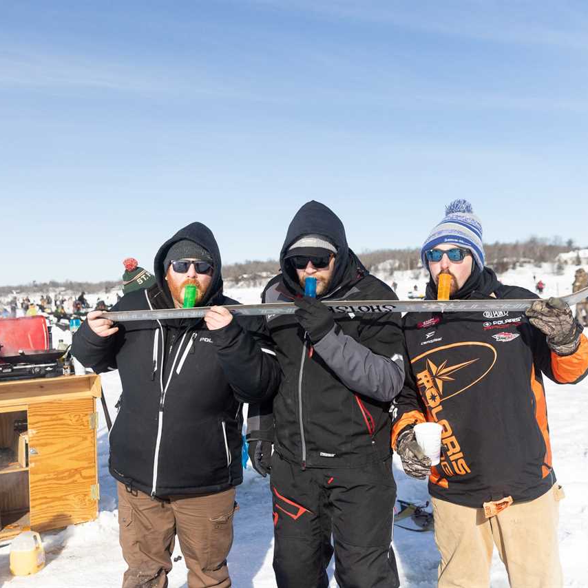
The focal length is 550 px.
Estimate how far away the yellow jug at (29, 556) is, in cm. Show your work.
Endpoints: (26, 531), (26, 576)
Real size ≈ 33.1 cm
Apparent size = 576 - 531 = 45 px
Distance = focal length · real size / apparent size = 550 · 33.1 / 45 = 404.6 cm
